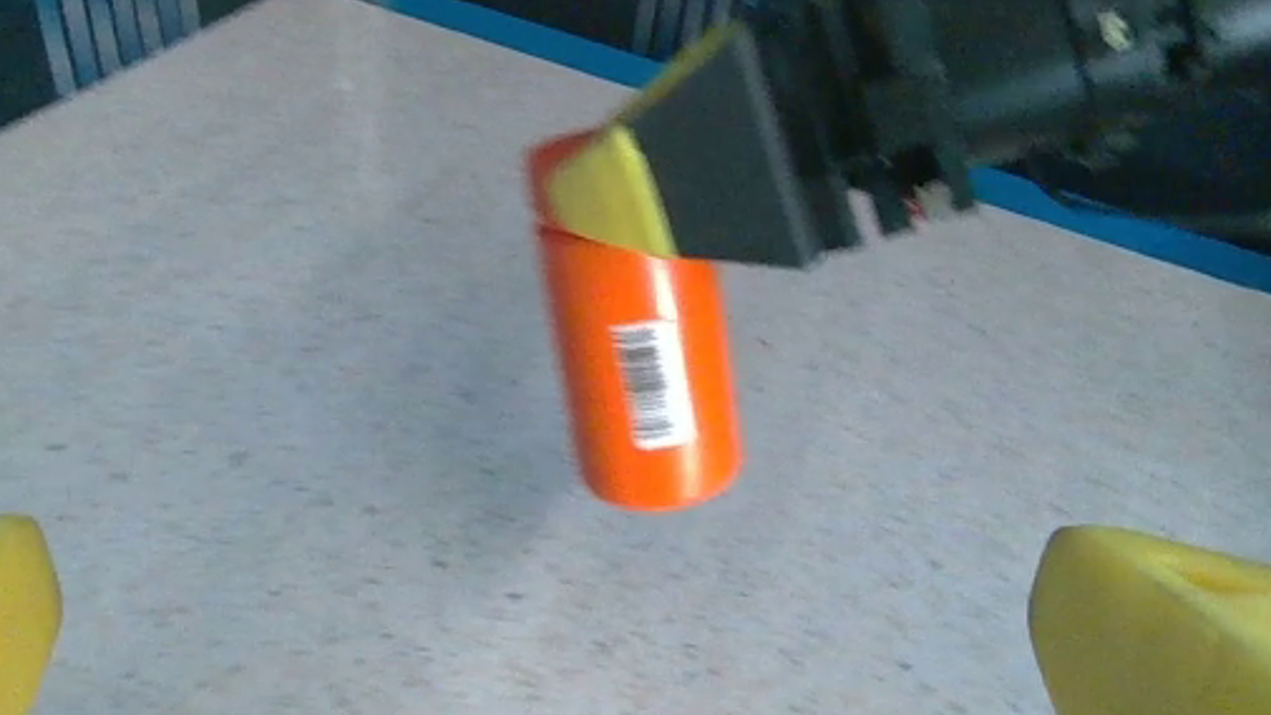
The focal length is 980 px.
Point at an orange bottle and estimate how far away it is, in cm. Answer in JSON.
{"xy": [640, 326], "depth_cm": 27.4}
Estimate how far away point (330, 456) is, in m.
0.411
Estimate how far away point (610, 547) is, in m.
0.385
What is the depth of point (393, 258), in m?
0.520
